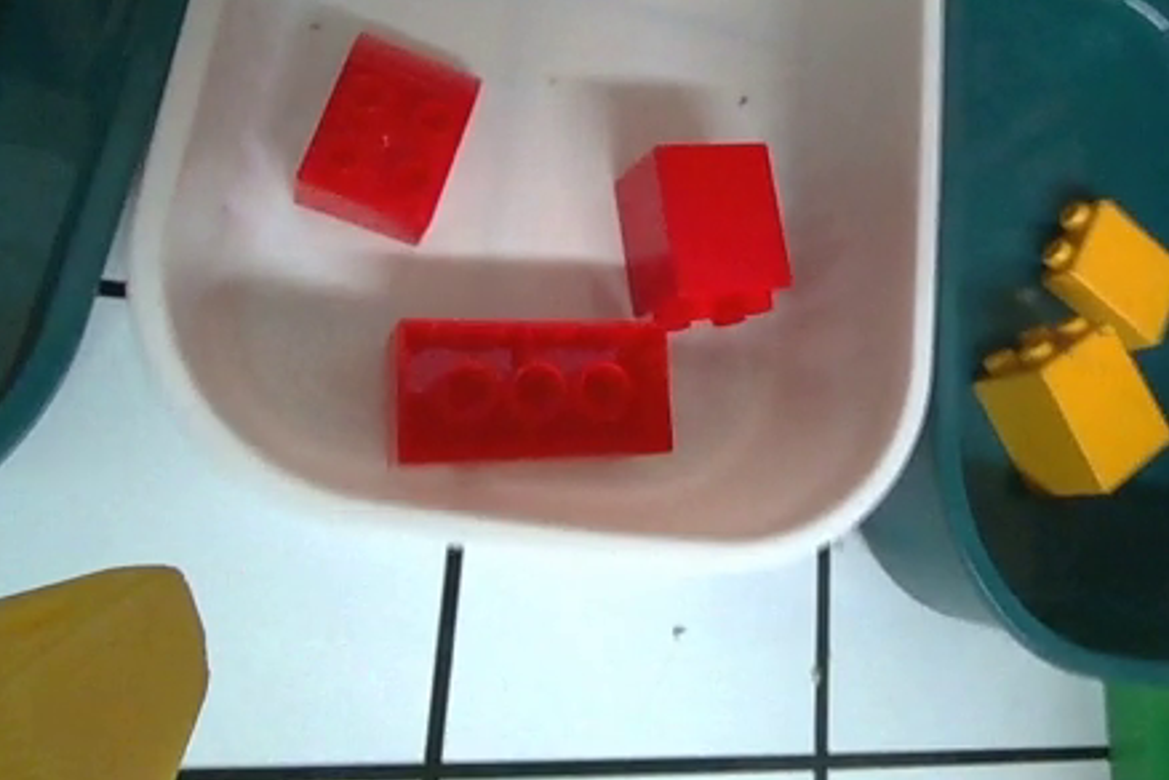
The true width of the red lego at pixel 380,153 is 1.2 inches.
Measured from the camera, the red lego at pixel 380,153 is 9.7 inches away.
